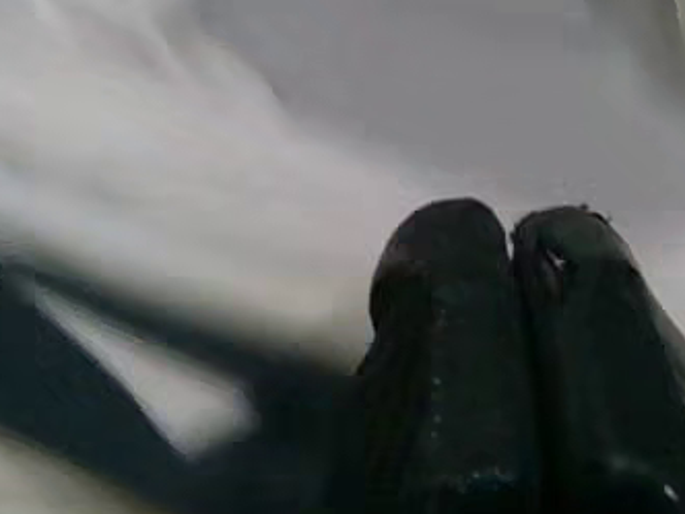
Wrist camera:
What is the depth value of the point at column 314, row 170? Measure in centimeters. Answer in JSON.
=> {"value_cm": 21}
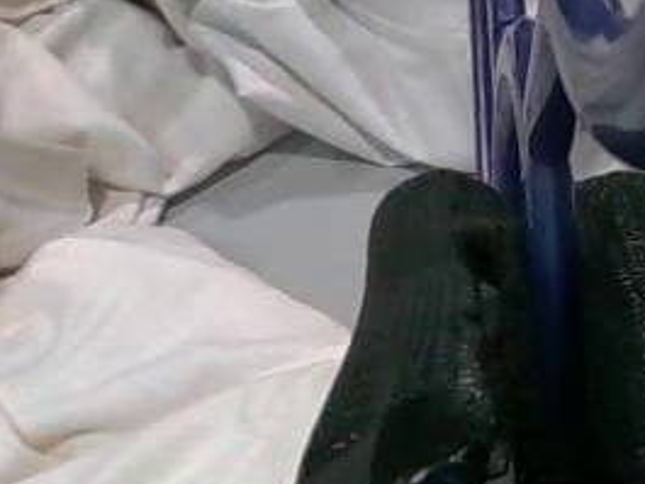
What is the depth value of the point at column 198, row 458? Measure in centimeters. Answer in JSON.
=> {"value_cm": 20}
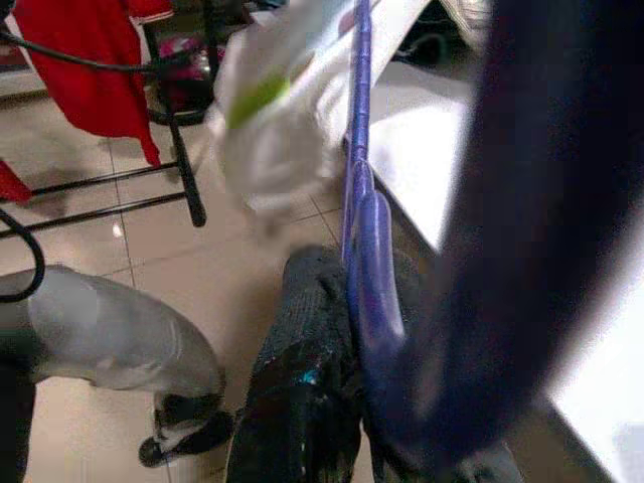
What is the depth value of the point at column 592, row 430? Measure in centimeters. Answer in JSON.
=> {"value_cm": 19}
